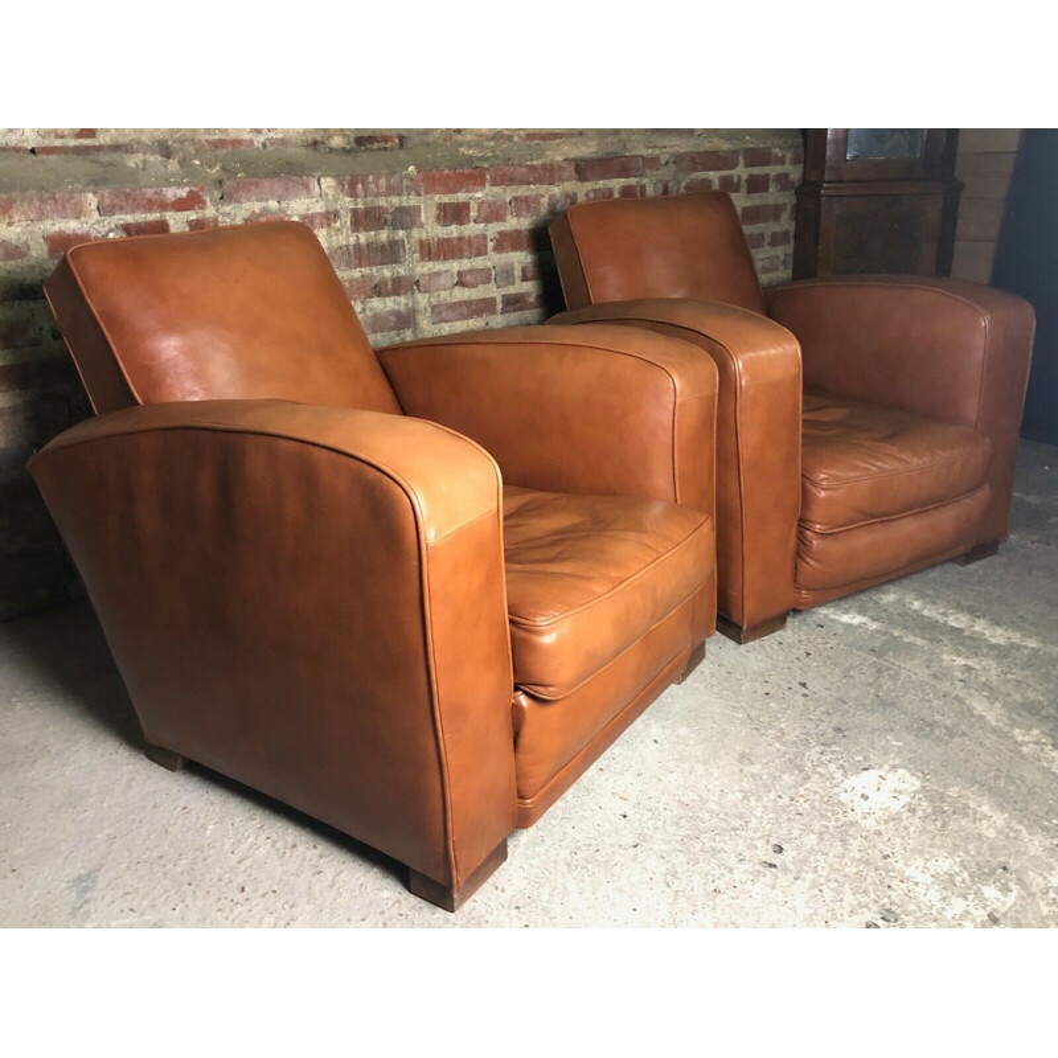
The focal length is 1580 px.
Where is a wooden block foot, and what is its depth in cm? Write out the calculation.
Location: (463, 890)
Edges: (417, 895), (505, 858)
Span in the image = √((505 - 417)² + (895 - 858)²) = 95 px
True span ≈ 13.9 cm
Distance = focal length × true span / span in the image = 1580 × 13.9 / 95 = 231.2 cm
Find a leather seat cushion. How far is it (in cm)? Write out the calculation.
Location: (594, 578)
Edges: (512, 642), (692, 509)
Span in the image = √((692 - 512)² + (642 - 509)²) = 224 px
True span ≈ 34.3 cm
Distance = focal length × true span / span in the image = 1580 × 34.3 / 224 = 241.9 cm
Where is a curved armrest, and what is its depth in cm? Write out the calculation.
Location: (308, 607)
Edges: (102, 417), (511, 810)
Span in the image = √((511 - 102)² + (810 - 417)²) = 567 px
True span ≈ 79.5 cm
Distance = focal length × true span / span in the image = 1580 × 79.5 / 567 = 221.5 cm
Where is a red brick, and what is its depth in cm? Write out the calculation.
Location: (151, 200)
Edges: (99, 203), (205, 197)
Span in the image = √((205 - 99)² + (203 - 197)²) = 106 px
True span ≈ 20.7 cm
Distance = focal length × true span / span in the image = 1580 × 20.7 / 106 = 308.5 cm
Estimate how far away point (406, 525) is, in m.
2.05
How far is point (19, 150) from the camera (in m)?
2.93
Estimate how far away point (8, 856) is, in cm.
242.5
